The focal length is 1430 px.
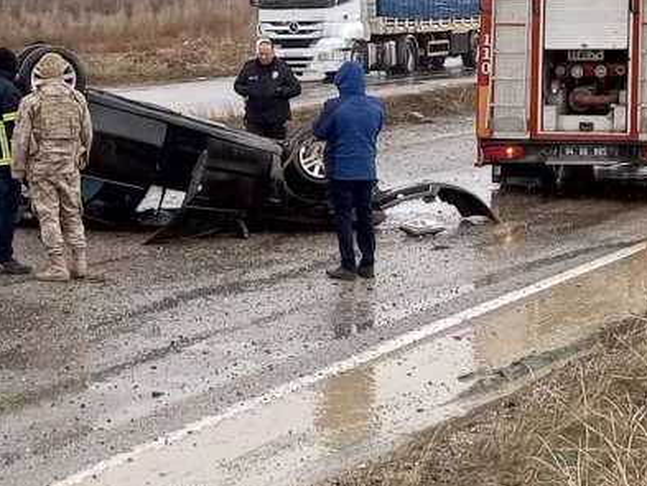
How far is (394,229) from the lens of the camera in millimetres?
13186

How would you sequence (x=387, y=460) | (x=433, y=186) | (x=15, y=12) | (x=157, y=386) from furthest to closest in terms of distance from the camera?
(x=15, y=12) > (x=433, y=186) > (x=157, y=386) > (x=387, y=460)

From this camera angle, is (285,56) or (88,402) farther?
(285,56)

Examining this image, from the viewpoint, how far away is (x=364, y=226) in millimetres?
10881

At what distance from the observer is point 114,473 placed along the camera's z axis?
252 inches

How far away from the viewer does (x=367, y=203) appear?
10.8 m

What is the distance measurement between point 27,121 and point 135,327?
2.14m

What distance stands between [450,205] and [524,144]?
58.3 inches

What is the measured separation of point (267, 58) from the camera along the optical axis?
14.8 m

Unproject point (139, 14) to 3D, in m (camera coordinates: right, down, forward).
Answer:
(-7.29, -9.06, 56.23)

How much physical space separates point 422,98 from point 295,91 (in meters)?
12.3

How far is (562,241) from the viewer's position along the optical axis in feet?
41.6

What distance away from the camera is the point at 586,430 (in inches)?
239

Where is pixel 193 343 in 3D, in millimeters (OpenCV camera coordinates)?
(-797, 616, 8762)

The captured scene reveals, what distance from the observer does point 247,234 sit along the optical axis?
12.6m

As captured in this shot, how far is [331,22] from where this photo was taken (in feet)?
105

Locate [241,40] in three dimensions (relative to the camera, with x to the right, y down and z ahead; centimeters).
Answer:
(-270, -666, 4693)

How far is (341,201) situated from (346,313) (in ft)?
4.57

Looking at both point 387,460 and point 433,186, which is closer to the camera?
point 387,460

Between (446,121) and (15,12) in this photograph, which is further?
(15,12)

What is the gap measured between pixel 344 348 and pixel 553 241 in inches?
175

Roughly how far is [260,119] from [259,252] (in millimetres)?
3318

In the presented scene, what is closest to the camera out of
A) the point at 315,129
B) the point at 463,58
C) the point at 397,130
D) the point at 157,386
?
the point at 157,386
